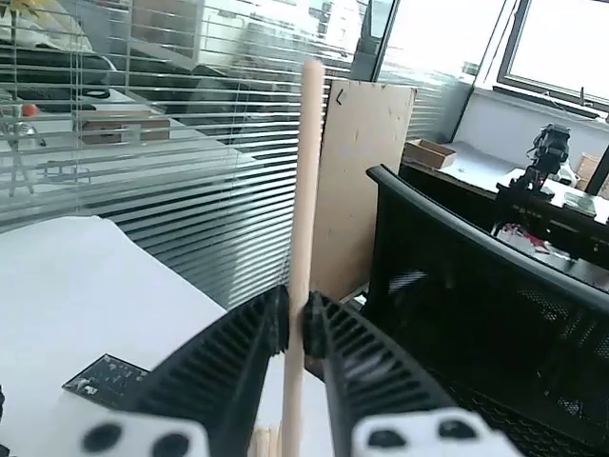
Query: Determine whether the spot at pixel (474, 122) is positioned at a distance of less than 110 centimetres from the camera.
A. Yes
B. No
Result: B.
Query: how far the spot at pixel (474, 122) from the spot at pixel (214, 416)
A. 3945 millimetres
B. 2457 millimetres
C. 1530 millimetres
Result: B.
